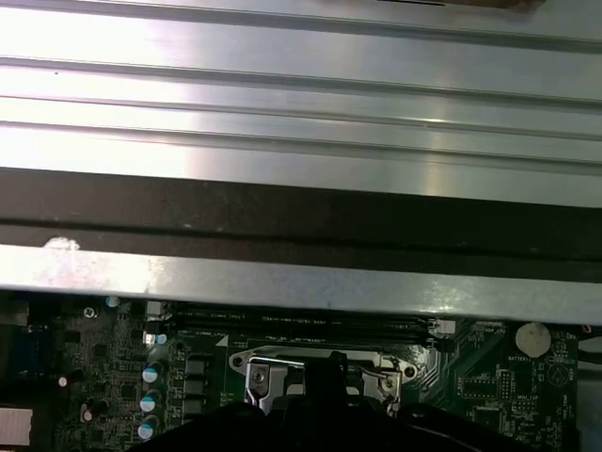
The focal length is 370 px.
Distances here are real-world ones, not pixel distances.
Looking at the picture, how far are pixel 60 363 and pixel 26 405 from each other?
0.094 feet

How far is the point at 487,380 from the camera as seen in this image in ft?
0.68

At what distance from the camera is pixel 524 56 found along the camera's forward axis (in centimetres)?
23.9

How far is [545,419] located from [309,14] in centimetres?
27.6

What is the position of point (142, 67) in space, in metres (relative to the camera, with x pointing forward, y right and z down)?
(0.226, -0.096, -0.100)

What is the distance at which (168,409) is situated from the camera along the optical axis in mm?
201

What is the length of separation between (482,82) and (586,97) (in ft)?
0.22

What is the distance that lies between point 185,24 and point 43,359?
0.688 ft

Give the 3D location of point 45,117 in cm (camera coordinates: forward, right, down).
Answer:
(22.7, -15.6, -7.0)

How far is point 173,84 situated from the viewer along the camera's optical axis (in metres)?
0.23

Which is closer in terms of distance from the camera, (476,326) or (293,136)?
(476,326)

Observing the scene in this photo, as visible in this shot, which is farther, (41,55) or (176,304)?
(41,55)

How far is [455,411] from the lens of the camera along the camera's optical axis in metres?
0.21

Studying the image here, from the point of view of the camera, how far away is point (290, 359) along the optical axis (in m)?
0.20

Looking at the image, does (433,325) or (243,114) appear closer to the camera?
(433,325)

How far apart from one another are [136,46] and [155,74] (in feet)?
0.06

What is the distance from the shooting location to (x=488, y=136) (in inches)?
9.45

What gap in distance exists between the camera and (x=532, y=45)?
240 mm

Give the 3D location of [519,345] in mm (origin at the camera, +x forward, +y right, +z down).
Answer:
(203, 121, 63)

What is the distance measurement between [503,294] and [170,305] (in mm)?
159

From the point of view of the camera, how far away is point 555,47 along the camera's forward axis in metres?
0.24
